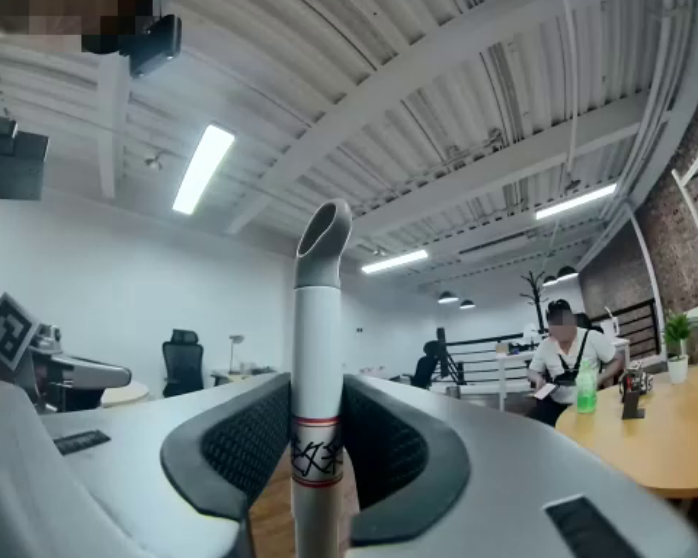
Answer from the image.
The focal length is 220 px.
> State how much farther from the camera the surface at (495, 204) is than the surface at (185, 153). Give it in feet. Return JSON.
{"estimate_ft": 7.3}
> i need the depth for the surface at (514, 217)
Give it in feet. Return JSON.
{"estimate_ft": 17.2}
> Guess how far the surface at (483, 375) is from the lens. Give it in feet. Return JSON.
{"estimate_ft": 22.1}
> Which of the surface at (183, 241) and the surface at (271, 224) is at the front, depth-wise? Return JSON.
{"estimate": "surface at (183, 241)"}
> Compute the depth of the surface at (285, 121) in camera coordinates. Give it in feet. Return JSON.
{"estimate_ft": 7.9}
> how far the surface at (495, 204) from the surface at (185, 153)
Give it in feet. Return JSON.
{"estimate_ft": 21.3}
